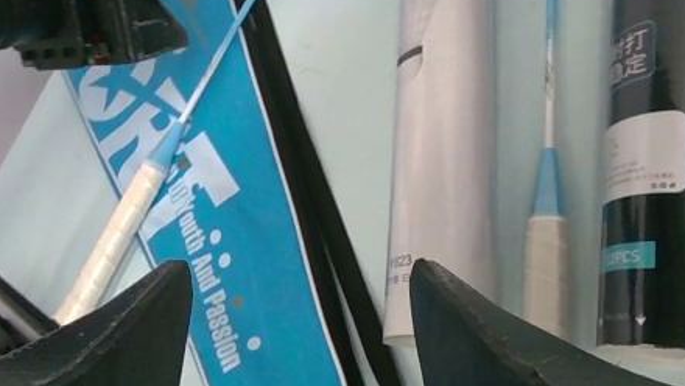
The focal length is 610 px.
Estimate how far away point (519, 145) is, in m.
0.409
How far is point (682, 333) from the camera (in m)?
0.276
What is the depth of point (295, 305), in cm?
43.8
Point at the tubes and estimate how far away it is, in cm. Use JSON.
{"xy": [446, 61], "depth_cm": 38.4}
